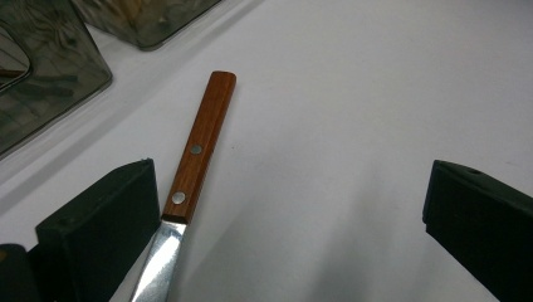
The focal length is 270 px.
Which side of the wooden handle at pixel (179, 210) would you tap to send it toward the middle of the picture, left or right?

left

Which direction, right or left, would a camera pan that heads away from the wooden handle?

right

